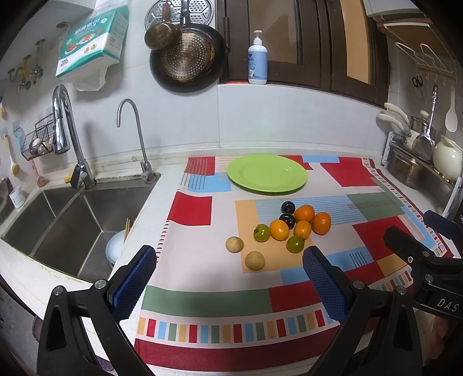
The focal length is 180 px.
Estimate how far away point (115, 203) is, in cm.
51.1
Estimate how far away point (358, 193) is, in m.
0.397
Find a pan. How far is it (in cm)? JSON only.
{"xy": [192, 65], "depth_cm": 37.3}
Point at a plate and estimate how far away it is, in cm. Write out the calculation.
Position in the image: (262, 173)
Edges: (226, 170), (307, 175)
Apparent span = √((307 − 226)² + (175 − 170)²) = 81 px
True span ≈ 21.6 cm
Depth = focal length × true span ÷ apparent span = 180 × 21.6 ÷ 81 = 48.0 cm
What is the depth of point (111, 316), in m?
0.044
